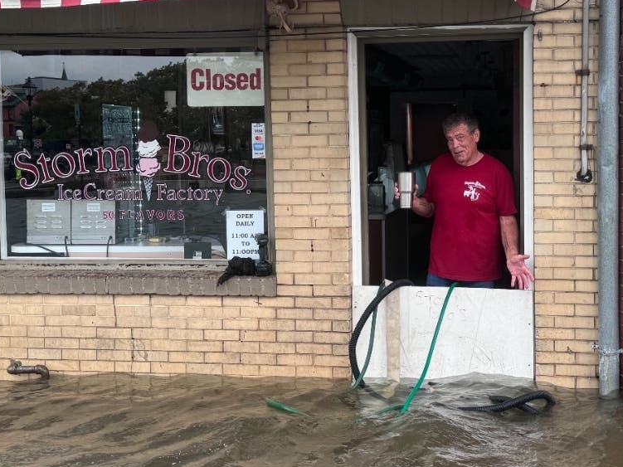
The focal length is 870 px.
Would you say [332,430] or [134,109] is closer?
[332,430]

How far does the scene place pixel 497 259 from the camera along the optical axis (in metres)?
5.39

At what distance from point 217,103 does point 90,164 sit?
100 centimetres

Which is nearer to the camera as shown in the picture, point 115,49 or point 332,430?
point 332,430

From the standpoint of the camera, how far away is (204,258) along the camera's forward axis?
588cm

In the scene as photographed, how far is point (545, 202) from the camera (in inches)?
198

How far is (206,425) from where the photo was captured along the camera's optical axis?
193 inches

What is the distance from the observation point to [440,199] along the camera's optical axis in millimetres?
5455

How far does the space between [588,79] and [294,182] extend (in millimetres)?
1869

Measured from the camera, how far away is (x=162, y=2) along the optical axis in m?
5.47

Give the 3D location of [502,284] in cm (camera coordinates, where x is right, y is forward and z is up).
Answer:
(127, 574, -34)

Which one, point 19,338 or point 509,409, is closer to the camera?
point 509,409

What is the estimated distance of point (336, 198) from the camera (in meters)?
5.33

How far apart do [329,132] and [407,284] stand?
1.05 meters

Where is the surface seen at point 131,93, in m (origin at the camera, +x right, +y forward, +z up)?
(-1.20, 5.87, 0.94)

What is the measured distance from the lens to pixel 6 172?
6.03 meters

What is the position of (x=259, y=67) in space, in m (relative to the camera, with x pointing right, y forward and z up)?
(-0.34, 5.58, 1.07)

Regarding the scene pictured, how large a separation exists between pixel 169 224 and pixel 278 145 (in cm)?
106

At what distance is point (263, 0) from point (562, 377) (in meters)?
2.91

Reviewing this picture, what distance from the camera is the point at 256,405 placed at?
5.17 metres

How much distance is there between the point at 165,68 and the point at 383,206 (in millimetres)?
1713
